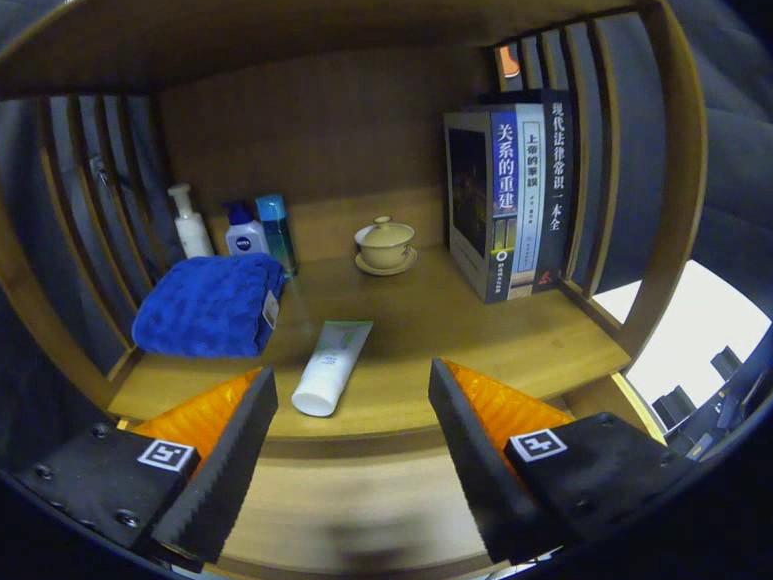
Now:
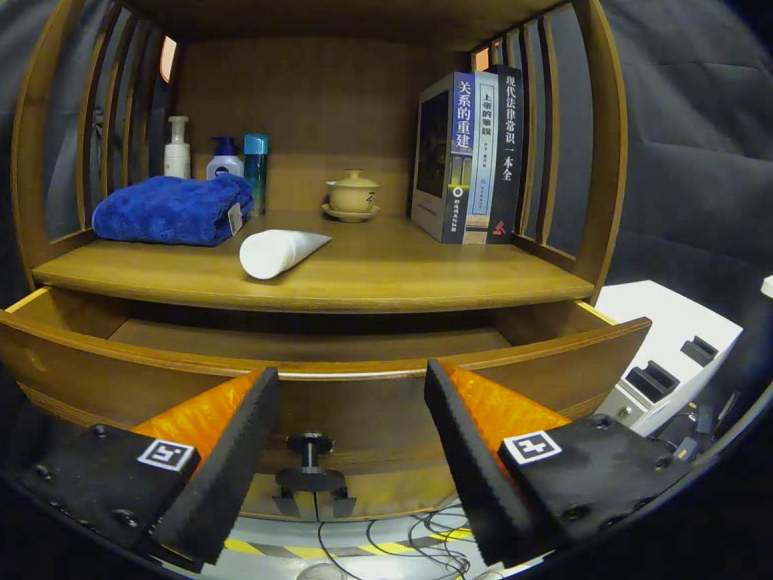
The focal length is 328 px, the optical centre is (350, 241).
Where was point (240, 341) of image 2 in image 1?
hidden
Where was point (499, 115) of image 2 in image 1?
[546, 157]
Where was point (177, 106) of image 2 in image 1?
[172, 167]
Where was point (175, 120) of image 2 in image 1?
[176, 192]
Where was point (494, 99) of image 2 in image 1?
[540, 139]
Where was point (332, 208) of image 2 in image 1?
[366, 264]
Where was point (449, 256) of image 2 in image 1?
[492, 331]
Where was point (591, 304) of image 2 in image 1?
[624, 375]
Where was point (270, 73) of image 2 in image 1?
[263, 112]
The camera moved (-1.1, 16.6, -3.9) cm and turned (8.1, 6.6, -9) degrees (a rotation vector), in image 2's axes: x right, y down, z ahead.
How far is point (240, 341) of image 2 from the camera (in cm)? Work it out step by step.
Same point in image 1: hidden, so can't triangulate
Estimated depth ≈ 36.7 cm
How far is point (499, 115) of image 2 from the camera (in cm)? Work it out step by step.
Same point in image 1: (546, 157)
Lens distortion: too large to triangulate
Estimated depth ≈ 37.4 cm
